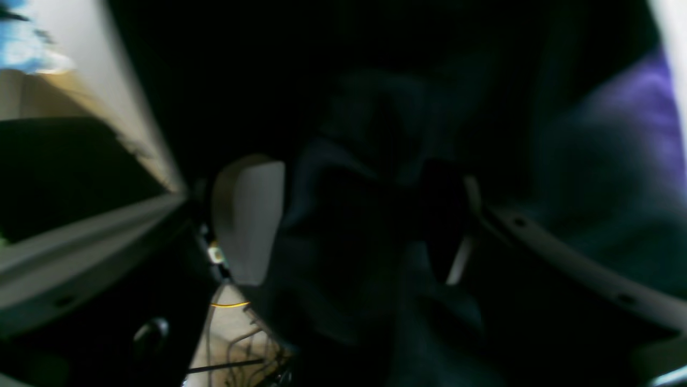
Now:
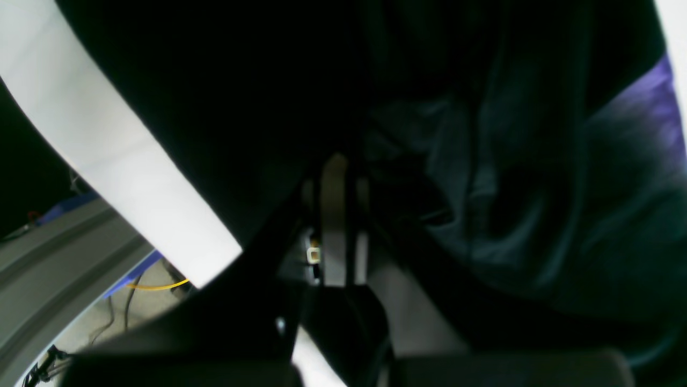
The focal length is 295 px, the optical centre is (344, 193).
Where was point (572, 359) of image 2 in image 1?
on the gripper
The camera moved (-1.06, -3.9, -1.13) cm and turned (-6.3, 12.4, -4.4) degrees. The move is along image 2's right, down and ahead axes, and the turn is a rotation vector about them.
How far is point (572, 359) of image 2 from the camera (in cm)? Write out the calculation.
Match in image 1: it moves with the camera, so can't triangulate
Estimated depth ≈ 3.7 cm
